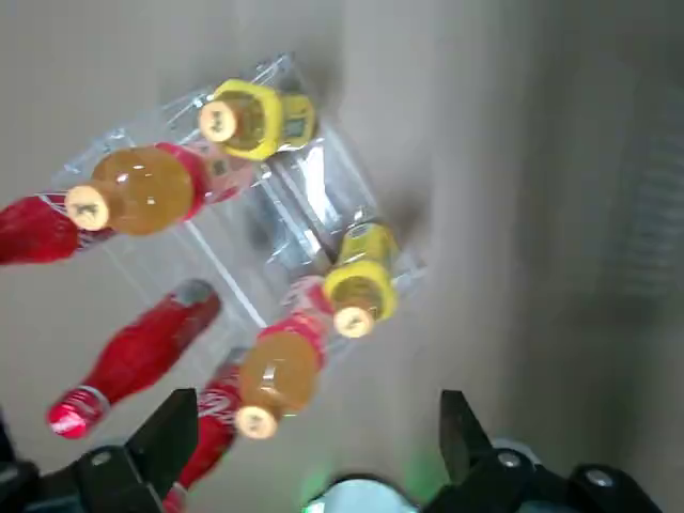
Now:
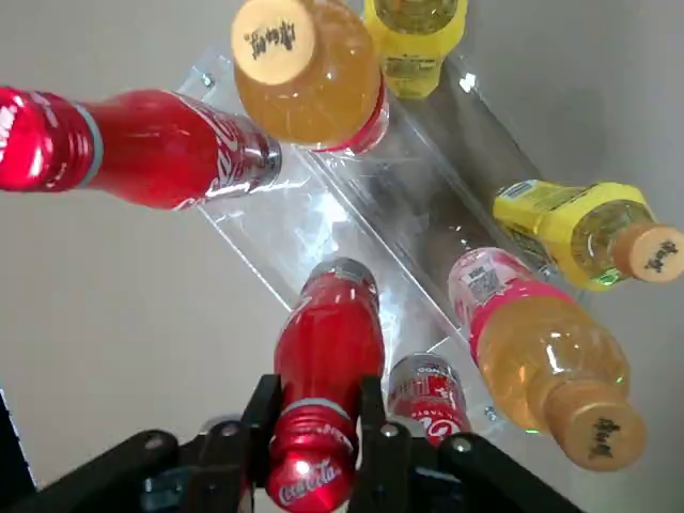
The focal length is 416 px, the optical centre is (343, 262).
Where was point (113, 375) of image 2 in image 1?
[53, 316]
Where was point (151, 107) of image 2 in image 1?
[29, 218]
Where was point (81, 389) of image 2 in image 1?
[27, 323]
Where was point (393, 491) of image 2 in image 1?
on the gripper
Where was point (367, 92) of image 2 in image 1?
[175, 206]
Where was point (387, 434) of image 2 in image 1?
on the gripper
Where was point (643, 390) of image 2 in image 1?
[443, 384]
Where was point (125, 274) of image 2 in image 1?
hidden
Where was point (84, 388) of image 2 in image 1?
[30, 322]
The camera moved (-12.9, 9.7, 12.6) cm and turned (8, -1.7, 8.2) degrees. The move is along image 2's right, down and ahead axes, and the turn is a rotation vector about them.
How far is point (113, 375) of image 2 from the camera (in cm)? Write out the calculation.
Match in image 1: (53, 316)
Lens distortion: small
With the camera's turn undone = (53, 316) rotated by (-8, 1.7, -8.2) degrees = (76, 416)
Shift in y = 416 - 375 = 41 px
Pixels from centre = 416 - 262 = 154 px
Depth = (focal length × move down - pixels from centre × move ahead) / shift = (416 × 9.7 - 154 × 12.6) / 41 = (4035.2 - 1940.4) / 41 = 2094.8 / 41 = 51.1 cm
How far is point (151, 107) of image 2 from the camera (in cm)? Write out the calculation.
Match in image 1: (29, 218)
Lens distortion: small
With the camera's turn undone = (29, 218) rotated by (-8, 1.7, -8.2) degrees = (48, 320)
Shift in y = 320 - 107 = 213 px
Pixels from centre = 320 - 262 = 58 px
Depth = (focal length × move down - pixels from centre × move ahead) / shift = (416 × 9.7 - 58 × 12.6) / 213 = (4035.2 - 730.8) / 213 = 3304.4 / 213 = 15.5 cm
